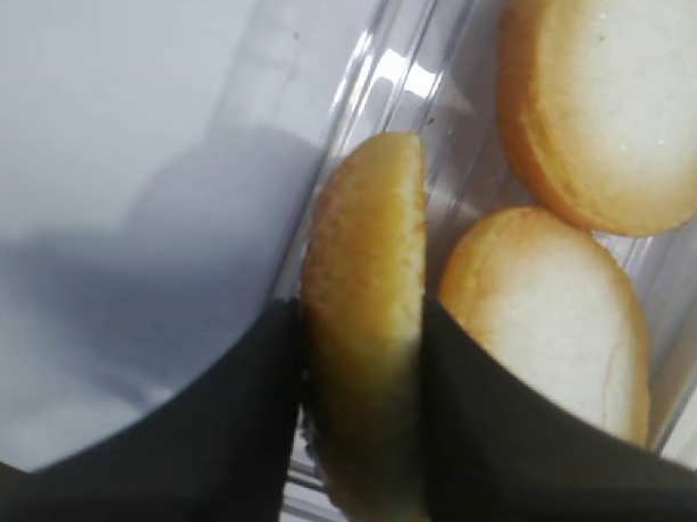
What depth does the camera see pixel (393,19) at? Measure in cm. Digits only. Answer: 18.0
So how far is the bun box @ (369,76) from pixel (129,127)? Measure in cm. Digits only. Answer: 8.0
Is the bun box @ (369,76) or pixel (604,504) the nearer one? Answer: pixel (604,504)
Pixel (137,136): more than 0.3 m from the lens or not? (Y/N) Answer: N.
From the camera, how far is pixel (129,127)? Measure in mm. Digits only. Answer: 180
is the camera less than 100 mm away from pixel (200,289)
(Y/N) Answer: N.
